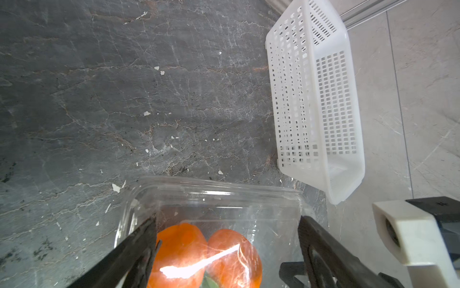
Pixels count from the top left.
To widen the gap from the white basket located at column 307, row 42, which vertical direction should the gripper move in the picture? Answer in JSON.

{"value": "down"}

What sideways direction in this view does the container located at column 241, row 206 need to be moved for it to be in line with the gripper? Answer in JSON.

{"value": "left"}

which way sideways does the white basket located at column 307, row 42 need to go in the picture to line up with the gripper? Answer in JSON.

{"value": "left"}

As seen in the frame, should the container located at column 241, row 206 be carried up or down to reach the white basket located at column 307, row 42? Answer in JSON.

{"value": "up"}

